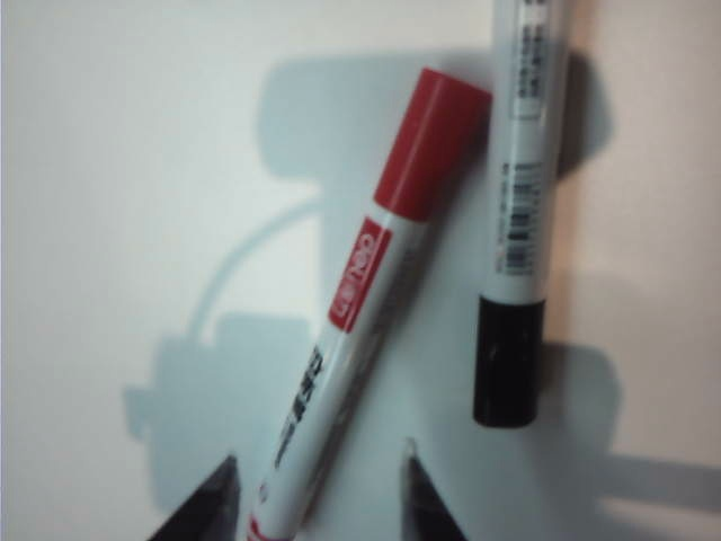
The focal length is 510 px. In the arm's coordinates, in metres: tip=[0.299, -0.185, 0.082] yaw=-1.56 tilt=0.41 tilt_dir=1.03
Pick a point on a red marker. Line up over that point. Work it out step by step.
Red marker: at (372, 283)
Spot straight below the gripper: (401, 360)
Gap right in the picture: about -0.004 m
Gap up in the picture: about 0.026 m
Picture right, in the arm's axes = (cos(yaw), sin(yaw)) = (cos(-1.56), sin(-1.56)) = (0.011, -1.000)
Picture up, in the arm's axes = (-sin(yaw), cos(yaw)) = (1.000, 0.011)
Move = gap right * picture right + gap up * picture up = -0.004 * (0.011, -1.000) + 0.026 * (1.000, 0.011) = (0.026, 0.004) m
Target = tip + move = (0.299, -0.185) + (0.026, 0.004) = (0.325, -0.181) m
Distance to move = sqrt(0.026^2 + 0.004^2) = 0.026 m
Already lined up (within 0.02 m)? 0.026 >= 0.02, so no
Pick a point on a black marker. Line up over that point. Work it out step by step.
Black marker: at (513, 225)
Spot straight below the gripper: (401, 360)
Gap right in the picture: about 0.026 m
Gap up in the picture: about 0.043 m
Picture right, in the arm's axes = (cos(yaw), sin(yaw)) = (cos(-1.56), sin(-1.56)) = (0.011, -1.000)
Picture up, in the arm's axes = (-sin(yaw), cos(yaw)) = (1.000, 0.011)
Move = gap right * picture right + gap up * picture up = 0.026 * (0.011, -1.000) + 0.043 * (1.000, 0.011) = (0.043, -0.026) m
Target = tip + move = (0.299, -0.185) + (0.043, -0.026) = (0.342, -0.211) m
Distance to move = sqrt(0.043^2 + (-0.026)^2) = 0.050 m
Already lined up (within 0.02 m)? 0.050 >= 0.02, so no
